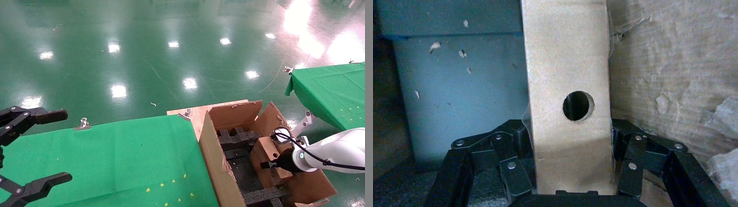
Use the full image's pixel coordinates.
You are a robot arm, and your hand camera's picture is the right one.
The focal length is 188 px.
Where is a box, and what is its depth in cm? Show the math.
Pixel: (568, 65)
Edge pixels: (529, 100), (609, 94)
Span in pixels = sqrt((609 - 529)^2 + (100 - 94)^2) = 80 px
Physical span: about 5.2 cm
Depth = focal length * physical span / span in pixels = 188 * 5.2 / 80 = 12.2 cm
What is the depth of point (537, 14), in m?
0.11
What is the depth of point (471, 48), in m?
0.25
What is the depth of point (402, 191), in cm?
21.4
